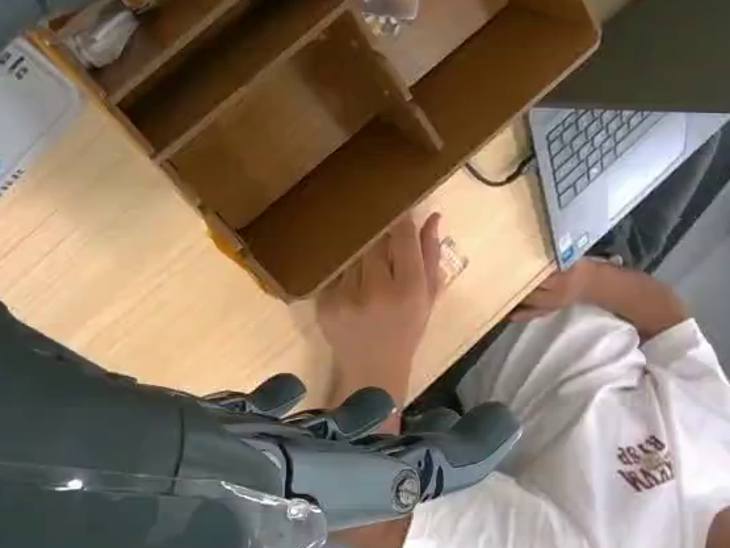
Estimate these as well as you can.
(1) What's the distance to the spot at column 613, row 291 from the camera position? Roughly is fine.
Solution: ~0.82 meters.
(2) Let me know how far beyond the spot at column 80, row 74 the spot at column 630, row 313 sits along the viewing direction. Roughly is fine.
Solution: ~0.64 meters.
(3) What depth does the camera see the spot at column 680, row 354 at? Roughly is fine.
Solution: ~0.86 meters.
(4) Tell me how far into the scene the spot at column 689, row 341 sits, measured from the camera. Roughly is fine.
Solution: ~0.86 meters.
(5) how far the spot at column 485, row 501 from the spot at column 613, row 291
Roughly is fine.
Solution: ~0.36 meters.
